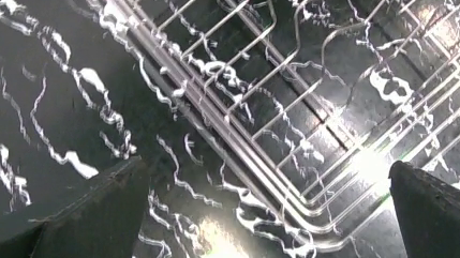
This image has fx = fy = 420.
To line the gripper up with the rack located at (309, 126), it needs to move 3.0 cm to the right.
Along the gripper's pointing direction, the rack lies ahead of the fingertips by 14.6 cm.
